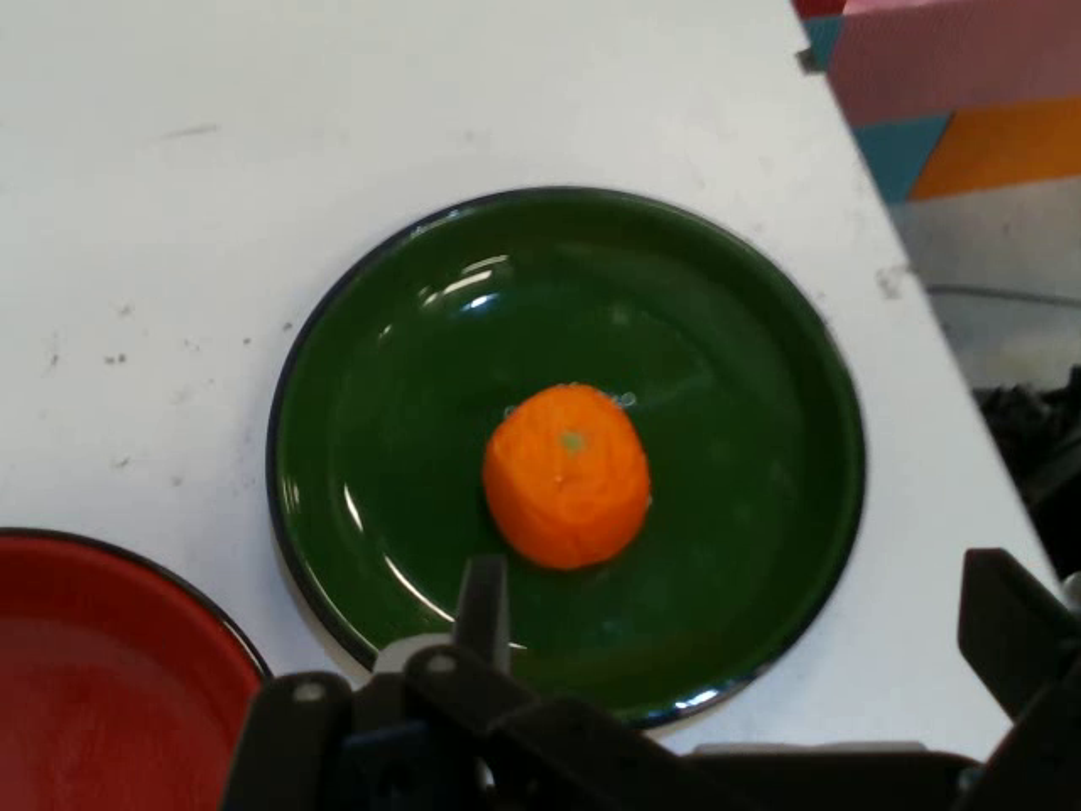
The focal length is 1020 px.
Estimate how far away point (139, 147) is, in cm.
49.5
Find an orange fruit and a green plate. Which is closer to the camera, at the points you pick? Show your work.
Orange fruit: pixel (566, 473), depth ≈ 36.0 cm
Green plate: pixel (744, 337), depth ≈ 42.7 cm
Compare the depths: 36.0 < 42.7
Answer: orange fruit
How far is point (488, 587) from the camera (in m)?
0.16
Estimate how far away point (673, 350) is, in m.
0.43
